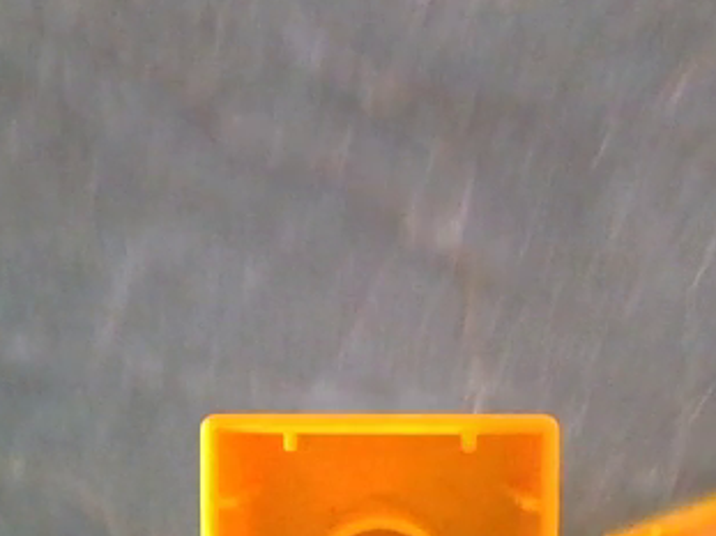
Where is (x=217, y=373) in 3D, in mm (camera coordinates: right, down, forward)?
(-27, 20, 171)

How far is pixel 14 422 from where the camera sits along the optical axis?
172 mm

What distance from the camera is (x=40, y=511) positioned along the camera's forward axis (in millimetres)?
167

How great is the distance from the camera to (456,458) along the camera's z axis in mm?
78

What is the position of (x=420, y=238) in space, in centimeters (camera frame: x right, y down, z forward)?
(1.2, -0.6, 17.5)

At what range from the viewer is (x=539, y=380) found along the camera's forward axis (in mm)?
166

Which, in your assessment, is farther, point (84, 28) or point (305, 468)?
point (84, 28)

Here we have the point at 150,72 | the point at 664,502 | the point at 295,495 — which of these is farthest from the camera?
the point at 150,72

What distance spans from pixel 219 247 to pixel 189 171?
0.017m

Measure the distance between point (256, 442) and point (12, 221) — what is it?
12.3 centimetres

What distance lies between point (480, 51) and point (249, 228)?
58mm

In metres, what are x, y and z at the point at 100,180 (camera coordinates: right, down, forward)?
(-0.051, -0.017, 0.183)

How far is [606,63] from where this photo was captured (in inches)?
7.12

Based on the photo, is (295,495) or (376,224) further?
(376,224)

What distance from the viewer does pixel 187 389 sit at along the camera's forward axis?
6.73 inches

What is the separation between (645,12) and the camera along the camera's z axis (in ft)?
0.600

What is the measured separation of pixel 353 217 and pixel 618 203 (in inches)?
2.02

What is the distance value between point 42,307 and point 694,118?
13.2 cm

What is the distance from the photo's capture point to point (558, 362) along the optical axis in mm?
167

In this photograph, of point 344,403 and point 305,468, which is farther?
point 344,403

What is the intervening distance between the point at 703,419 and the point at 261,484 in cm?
11.1

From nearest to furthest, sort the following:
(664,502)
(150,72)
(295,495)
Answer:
1. (295,495)
2. (664,502)
3. (150,72)

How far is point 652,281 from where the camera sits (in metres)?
0.169
